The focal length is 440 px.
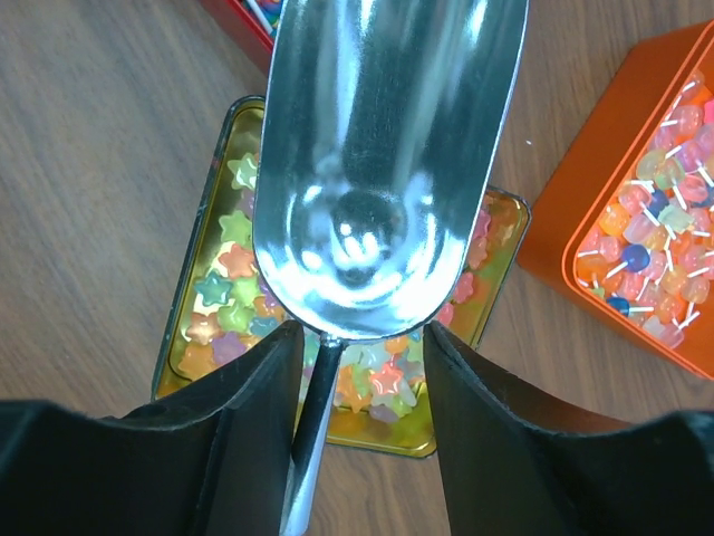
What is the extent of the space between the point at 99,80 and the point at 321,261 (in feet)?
0.641

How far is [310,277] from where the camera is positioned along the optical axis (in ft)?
0.385

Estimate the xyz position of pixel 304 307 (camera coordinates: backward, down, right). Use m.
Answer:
(-0.119, 0.009, -0.017)

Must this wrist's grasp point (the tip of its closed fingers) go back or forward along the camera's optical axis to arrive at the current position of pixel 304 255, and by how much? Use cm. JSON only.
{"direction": "back", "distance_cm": 3.3}

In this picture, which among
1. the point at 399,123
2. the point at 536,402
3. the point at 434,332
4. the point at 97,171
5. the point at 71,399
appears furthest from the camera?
the point at 71,399

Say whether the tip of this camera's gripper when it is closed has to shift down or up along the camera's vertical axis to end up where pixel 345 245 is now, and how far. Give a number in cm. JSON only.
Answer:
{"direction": "up", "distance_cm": 2.6}

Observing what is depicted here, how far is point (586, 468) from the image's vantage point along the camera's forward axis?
4.5cm

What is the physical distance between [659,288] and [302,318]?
338 mm

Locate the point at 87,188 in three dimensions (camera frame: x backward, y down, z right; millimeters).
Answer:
(-238, -47, -152)

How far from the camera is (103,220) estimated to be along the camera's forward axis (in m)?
0.243

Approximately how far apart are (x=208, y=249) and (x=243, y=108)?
0.288ft

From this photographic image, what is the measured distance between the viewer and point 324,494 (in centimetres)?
32.6

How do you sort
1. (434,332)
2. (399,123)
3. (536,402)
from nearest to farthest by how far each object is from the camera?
(536,402), (399,123), (434,332)

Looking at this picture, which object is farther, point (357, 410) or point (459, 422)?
point (357, 410)

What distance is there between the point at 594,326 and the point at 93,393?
0.362 m

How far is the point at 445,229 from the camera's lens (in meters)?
0.111

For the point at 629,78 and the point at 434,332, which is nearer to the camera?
the point at 434,332

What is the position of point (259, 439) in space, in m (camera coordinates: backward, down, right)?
(-0.087, 0.033, -0.021)

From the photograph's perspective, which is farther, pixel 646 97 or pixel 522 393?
pixel 646 97

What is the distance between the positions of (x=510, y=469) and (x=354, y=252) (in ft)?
0.220

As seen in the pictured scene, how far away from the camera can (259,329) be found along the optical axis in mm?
270

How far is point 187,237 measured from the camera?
25.7 centimetres

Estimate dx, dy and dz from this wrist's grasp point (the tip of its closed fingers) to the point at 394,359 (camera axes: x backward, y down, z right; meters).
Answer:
(-0.143, 0.038, 0.020)

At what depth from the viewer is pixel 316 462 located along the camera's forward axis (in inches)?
4.96

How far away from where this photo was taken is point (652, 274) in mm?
340

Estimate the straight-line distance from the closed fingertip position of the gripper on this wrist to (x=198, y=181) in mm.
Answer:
156

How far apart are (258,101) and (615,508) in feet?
0.668
